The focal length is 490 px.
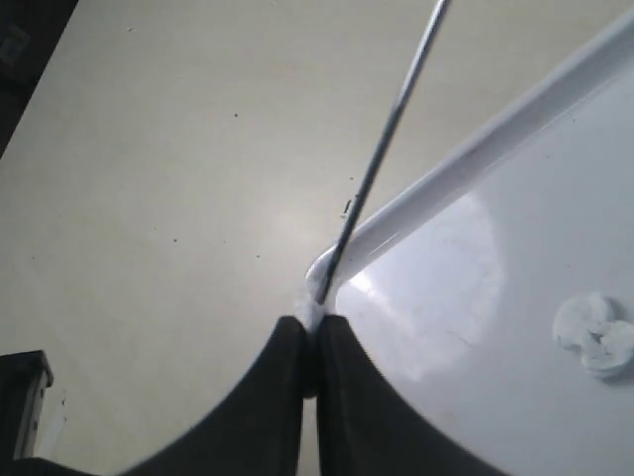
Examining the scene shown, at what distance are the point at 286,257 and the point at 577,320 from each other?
0.528 ft

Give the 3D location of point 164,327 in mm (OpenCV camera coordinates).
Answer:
(-106, 78, 346)

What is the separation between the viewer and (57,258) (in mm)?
471

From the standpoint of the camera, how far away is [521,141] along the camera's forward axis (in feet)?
0.75

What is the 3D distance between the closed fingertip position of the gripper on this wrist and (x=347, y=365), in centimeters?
3.1

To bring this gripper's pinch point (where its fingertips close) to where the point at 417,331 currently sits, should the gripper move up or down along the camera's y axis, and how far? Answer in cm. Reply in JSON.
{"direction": "down", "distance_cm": 2.2}

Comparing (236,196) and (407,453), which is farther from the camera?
(236,196)

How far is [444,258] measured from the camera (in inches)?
9.29

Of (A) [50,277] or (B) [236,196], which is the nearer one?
(B) [236,196]

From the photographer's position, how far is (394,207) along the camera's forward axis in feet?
0.83

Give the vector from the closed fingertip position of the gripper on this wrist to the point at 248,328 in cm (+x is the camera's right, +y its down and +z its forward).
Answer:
(-4.1, 3.6, 17.9)

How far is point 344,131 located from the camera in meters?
0.30

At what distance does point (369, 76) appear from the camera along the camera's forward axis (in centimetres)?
30.5

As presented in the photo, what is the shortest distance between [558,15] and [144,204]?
0.33 metres

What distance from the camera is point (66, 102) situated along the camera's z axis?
1.898 ft

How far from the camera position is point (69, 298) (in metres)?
0.43

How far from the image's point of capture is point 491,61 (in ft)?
0.84

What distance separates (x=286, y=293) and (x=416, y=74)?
148 millimetres

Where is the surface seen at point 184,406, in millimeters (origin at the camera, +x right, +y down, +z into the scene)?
(-82, 119, 311)

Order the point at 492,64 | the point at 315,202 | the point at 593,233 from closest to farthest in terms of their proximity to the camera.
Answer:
the point at 593,233
the point at 492,64
the point at 315,202

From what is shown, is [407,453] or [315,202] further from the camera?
[315,202]

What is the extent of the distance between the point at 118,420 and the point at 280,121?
238 mm

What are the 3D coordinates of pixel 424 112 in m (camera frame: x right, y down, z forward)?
(0.061, -0.058, 0.272)

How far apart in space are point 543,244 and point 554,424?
72mm

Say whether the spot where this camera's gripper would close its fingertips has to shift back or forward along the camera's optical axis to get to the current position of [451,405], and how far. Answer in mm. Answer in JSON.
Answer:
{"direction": "forward", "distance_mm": 93}

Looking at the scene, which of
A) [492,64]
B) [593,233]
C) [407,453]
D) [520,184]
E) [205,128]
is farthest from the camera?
[205,128]

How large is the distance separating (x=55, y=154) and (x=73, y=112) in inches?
2.01
